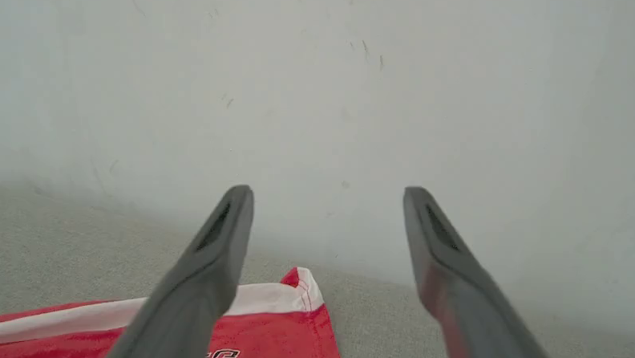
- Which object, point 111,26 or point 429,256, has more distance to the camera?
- It would be point 111,26.
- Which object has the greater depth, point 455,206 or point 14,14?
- Point 14,14 is further away.
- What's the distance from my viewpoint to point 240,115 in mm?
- 487 mm, roughly.
